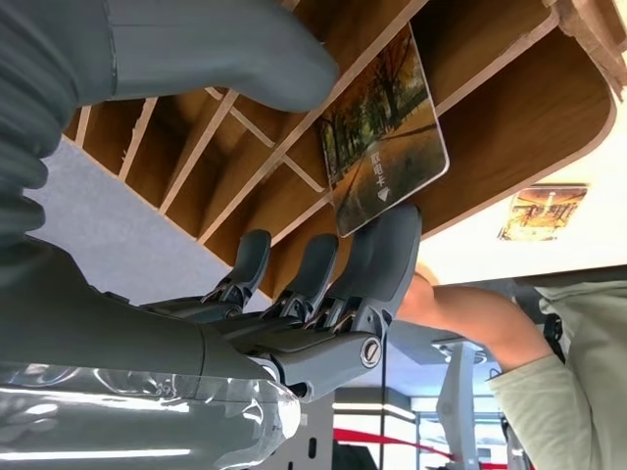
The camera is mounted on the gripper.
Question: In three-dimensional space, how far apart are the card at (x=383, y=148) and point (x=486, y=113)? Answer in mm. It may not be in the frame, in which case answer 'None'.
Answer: 38

